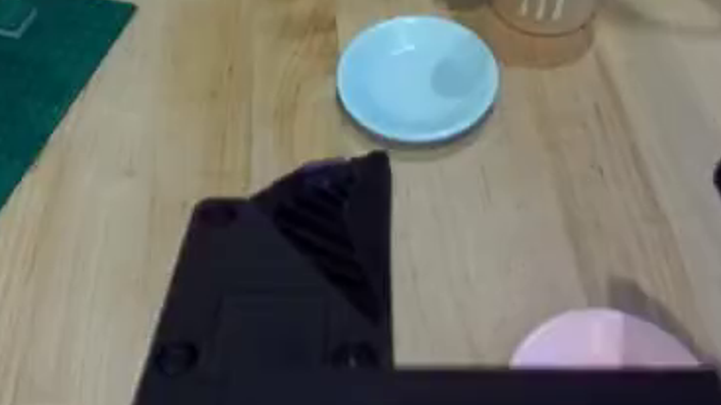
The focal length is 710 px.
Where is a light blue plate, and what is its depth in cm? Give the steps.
Pixel: (419, 69)
Opposite edges: (338, 79), (498, 79)
Size in the image = 498 - 338 = 160 px
True size ~ 7.8 cm
Distance from the camera = focal length * true size / size in the image = 710 * 7.8 / 160 = 34.6 cm
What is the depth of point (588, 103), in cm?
35.4
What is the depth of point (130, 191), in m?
0.329
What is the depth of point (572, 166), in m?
0.332
